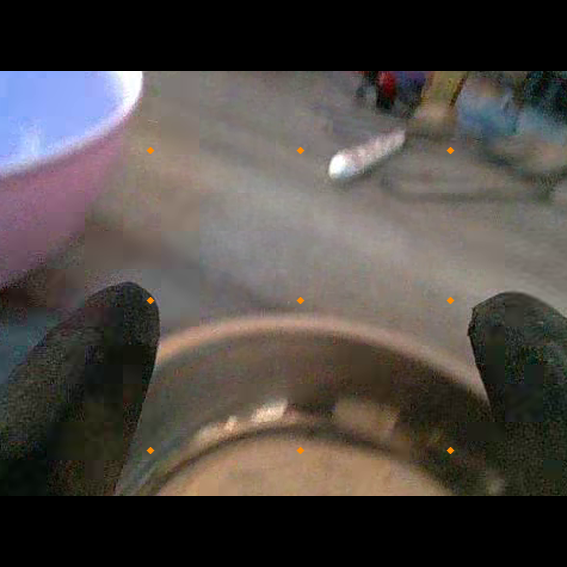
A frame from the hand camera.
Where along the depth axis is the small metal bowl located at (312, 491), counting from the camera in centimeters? 12.5 cm.
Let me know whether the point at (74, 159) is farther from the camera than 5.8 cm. Yes.
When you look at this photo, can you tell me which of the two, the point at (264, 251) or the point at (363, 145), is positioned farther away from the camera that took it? The point at (363, 145).
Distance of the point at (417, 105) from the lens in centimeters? 36.1 cm.
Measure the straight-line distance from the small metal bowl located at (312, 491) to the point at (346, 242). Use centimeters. 11.7 cm.
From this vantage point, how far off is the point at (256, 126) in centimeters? 27.4 cm.
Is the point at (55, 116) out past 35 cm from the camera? No.
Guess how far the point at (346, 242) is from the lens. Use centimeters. 21.4 cm.
